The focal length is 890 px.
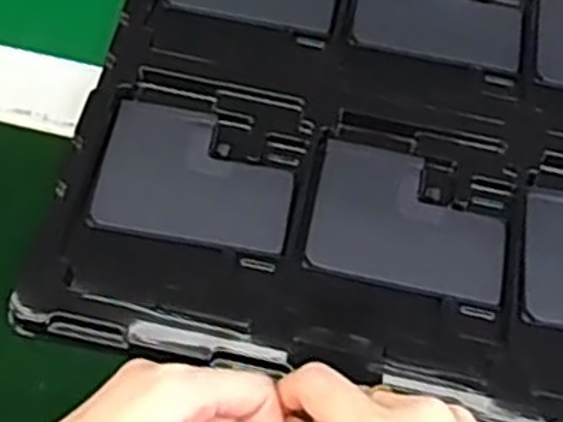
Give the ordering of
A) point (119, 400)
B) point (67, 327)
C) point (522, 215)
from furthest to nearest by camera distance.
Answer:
1. point (522, 215)
2. point (67, 327)
3. point (119, 400)

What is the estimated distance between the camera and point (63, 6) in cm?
51.7

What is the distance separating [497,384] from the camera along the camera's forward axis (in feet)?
1.252

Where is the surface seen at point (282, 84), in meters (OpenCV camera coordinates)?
(0.001, -0.064, 0.442)

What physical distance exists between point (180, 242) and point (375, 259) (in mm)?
89

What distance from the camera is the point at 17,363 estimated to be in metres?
0.384

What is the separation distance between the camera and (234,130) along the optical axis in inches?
17.01

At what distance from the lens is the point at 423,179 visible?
42.8cm

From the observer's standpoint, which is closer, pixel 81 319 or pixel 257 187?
pixel 81 319

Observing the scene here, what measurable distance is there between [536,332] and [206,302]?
14.7 cm

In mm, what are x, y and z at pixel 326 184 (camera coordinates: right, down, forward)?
(22, -13, 422)

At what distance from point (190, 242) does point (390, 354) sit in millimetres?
102

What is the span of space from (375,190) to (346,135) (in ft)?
0.105

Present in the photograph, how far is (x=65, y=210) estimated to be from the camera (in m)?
0.405

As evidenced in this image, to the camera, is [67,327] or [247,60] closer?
[67,327]

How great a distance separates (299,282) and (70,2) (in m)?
0.235

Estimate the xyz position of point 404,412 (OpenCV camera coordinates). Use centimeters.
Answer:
(4.4, 7.2, 32.4)

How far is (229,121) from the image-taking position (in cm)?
43.4

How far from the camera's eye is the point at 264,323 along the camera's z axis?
1.279 ft

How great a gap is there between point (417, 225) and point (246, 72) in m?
0.116

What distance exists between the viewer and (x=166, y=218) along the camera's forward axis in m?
0.409

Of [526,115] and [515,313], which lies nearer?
[515,313]

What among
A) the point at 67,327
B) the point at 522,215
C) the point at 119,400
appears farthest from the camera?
the point at 522,215
